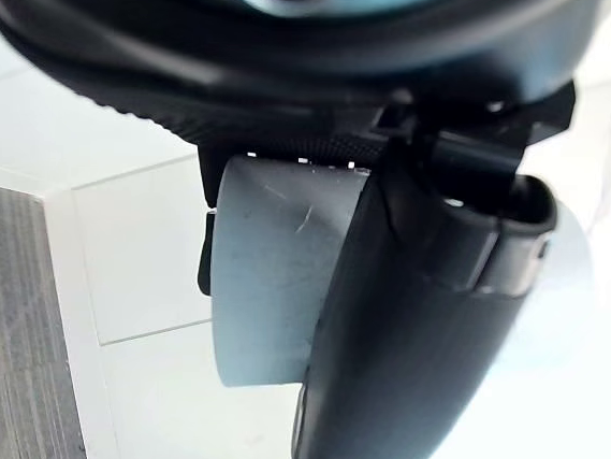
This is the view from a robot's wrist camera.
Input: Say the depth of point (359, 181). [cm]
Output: 9.4
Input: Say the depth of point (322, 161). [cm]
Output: 9.8
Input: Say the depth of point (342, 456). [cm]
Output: 8.0
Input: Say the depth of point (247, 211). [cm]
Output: 9.2
